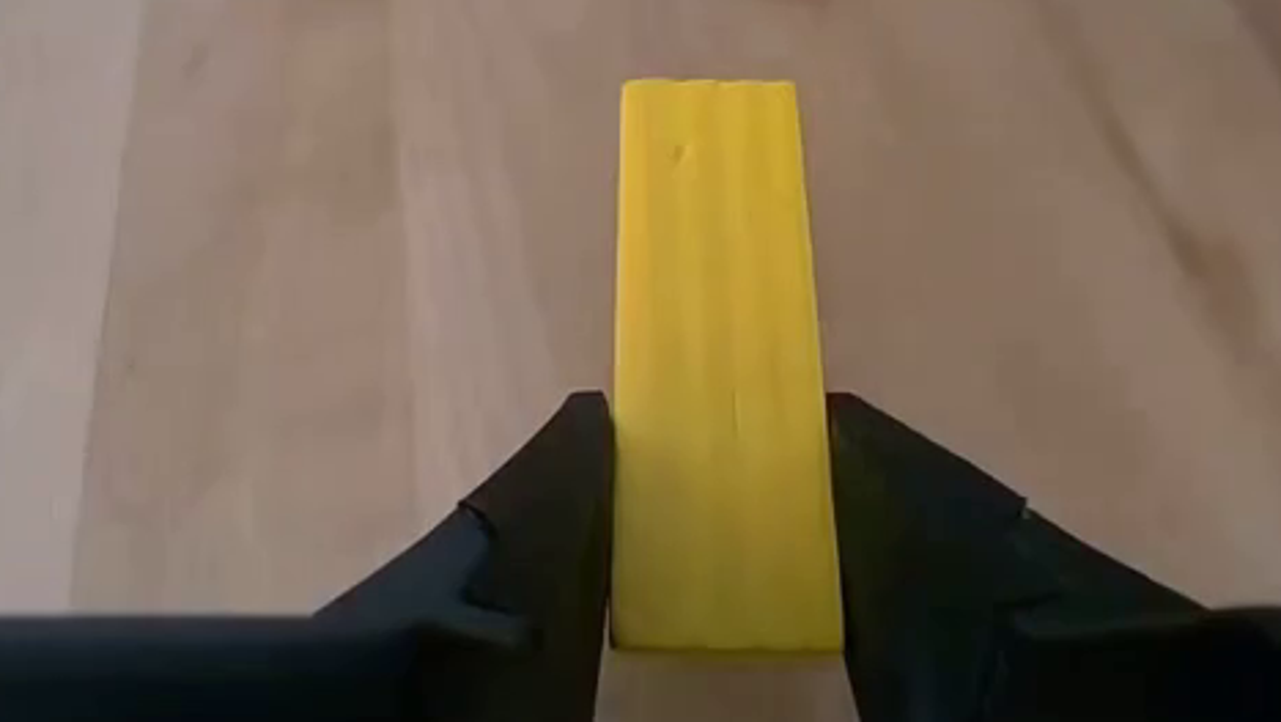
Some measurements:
Question: Do you know how wide the yellow block near column 725, row 558 is? Answer in centimetres.
Answer: 2.3 centimeters

Question: What is the depth value of the yellow block near column 725, row 558?
a. 9.0 centimeters
b. 32.3 centimeters
c. 13.7 centimeters
d. 21.1 centimeters
Answer: a

